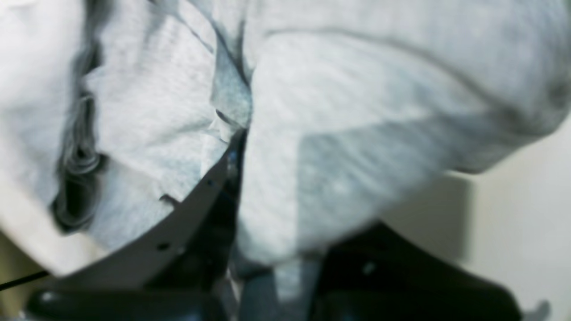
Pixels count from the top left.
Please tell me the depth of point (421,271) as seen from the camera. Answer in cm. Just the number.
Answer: 5.3
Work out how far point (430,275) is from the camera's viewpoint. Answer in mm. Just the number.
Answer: 52
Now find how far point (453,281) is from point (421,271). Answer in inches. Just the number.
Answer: 0.2
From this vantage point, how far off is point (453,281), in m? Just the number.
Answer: 0.051
